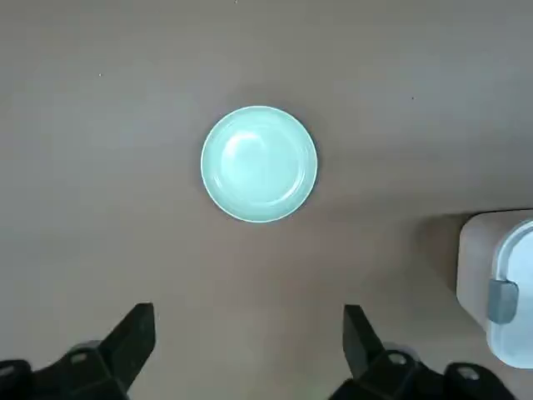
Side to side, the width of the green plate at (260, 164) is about 0.200m.
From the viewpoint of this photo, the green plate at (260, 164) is 0.567m away.
